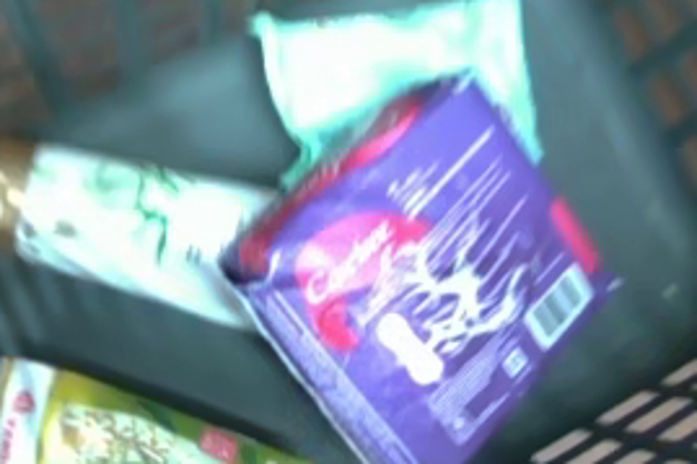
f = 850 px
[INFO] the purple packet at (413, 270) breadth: 12.3 cm
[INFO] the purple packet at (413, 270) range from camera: 31.1 cm
